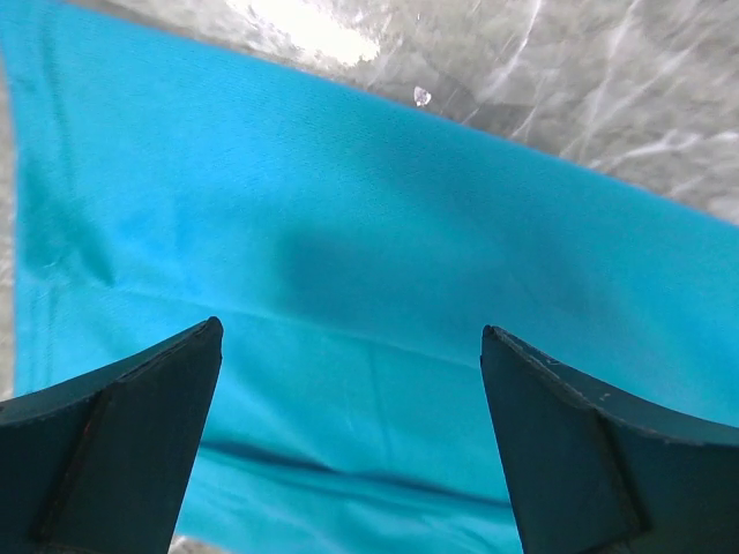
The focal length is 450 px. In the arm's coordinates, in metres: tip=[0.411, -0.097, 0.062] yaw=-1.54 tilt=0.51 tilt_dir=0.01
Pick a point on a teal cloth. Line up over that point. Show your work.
Teal cloth: pixel (355, 230)
Spot straight below the gripper: (354, 278)
Gap right in the picture: about 0.000 m
Gap up in the picture: about 0.022 m
Picture right, in the arm's axes = (cos(yaw), sin(yaw)) = (cos(-1.54), sin(-1.54)) = (0.031, -1.000)
Picture up, in the arm's axes = (-sin(yaw), cos(yaw)) = (1.000, 0.031)
Move = gap right * picture right + gap up * picture up = 0.000 * (0.031, -1.000) + 0.022 * (1.000, 0.031) = (0.022, 0.001) m
Target = tip + move = (0.411, -0.097) + (0.022, 0.001) = (0.433, -0.096) m
Distance to move = sqrt(0.022^2 + 0.001^2) = 0.022 m
Lined up to begin with (within 0.02 m)? 0.022 >= 0.02, so no
